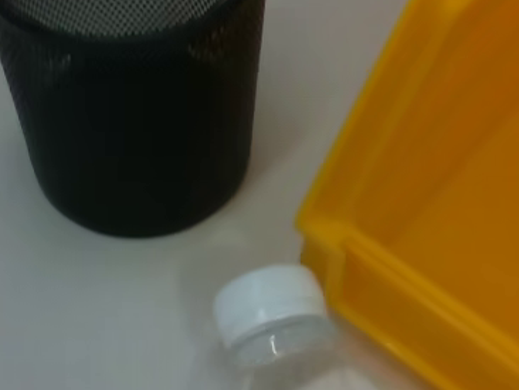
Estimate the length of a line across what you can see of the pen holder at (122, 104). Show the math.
Actual span ≈ 7.3 cm
Edges: (2, 64), (258, 64)
Apparent span = 258 − 2 = 256 px
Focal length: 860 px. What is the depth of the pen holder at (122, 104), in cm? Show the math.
Distance = focal length × actual span / apparent span = 860 × 7.3 / 256 = 24.5 cm
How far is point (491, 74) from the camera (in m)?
0.255
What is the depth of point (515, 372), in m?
0.217
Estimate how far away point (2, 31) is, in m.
0.216
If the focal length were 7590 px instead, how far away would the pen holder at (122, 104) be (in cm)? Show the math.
Distance = focal length × actual span / apparent span = 7590 × 7.3 / 256 = 216.4 cm
